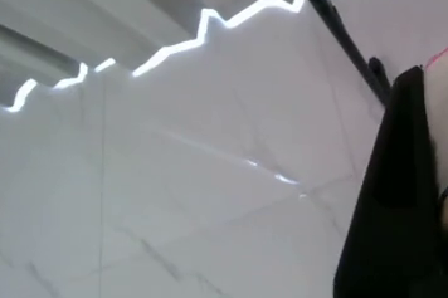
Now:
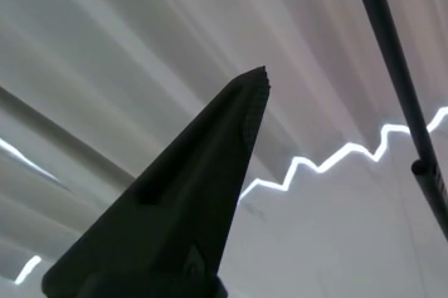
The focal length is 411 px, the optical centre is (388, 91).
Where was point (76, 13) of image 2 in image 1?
out of view
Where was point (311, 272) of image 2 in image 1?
[233, 120]
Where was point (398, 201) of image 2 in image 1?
[317, 49]
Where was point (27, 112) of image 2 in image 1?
out of view
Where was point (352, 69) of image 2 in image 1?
out of view
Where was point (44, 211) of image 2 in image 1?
out of view
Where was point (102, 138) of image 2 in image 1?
out of view
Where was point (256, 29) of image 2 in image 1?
out of view
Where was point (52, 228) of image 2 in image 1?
out of view
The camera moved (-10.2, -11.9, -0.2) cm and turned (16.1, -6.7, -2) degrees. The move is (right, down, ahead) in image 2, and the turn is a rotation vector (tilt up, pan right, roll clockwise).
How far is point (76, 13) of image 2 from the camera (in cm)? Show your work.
Match in image 1: out of view, so can't triangulate
Estimated depth ≈ 84.7 cm
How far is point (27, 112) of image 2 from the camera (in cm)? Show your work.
Match in image 1: out of view, so can't triangulate
Estimated depth ≈ 100.6 cm
